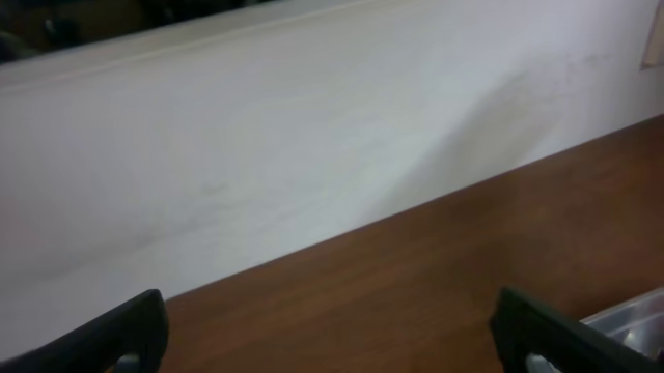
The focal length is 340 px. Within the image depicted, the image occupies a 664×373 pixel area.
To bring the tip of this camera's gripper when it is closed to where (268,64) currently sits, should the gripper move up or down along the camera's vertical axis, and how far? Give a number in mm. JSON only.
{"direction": "up", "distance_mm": 198}

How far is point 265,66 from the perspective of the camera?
449mm

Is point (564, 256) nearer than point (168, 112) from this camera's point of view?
No

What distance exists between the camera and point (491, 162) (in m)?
0.668

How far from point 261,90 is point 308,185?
0.559ft

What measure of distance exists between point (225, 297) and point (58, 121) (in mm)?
335

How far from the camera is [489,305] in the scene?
0.446 m

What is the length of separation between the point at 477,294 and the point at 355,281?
6.94 inches

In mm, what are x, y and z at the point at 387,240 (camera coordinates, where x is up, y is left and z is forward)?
(-93, -96, 589)

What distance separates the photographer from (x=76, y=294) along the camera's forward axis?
50.9cm

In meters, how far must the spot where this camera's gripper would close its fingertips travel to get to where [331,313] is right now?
0.416

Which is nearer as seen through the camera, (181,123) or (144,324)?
(144,324)

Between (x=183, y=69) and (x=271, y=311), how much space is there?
1.173ft

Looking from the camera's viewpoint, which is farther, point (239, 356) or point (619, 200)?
point (619, 200)

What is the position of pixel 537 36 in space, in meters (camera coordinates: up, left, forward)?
(0.257, -0.349, 0.567)

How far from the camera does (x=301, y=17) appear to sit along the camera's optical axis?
435 millimetres

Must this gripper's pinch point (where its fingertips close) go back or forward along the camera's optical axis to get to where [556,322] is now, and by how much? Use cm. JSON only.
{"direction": "back", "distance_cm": 2.2}

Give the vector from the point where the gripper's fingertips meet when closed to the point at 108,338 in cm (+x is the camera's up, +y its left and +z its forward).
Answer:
(0.2, 4.7, -2.4)

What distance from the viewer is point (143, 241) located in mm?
506

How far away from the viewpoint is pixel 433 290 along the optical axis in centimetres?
48.3

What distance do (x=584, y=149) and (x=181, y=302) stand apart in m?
0.852

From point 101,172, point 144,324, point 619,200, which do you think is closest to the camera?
point 144,324

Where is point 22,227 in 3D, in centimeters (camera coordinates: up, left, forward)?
(-5.3, 41.2, 44.2)

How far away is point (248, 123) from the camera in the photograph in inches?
18.74

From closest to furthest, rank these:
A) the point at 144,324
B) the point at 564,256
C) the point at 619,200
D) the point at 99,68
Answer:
the point at 144,324
the point at 99,68
the point at 564,256
the point at 619,200

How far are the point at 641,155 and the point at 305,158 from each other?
2.188ft

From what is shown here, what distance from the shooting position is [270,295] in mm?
532
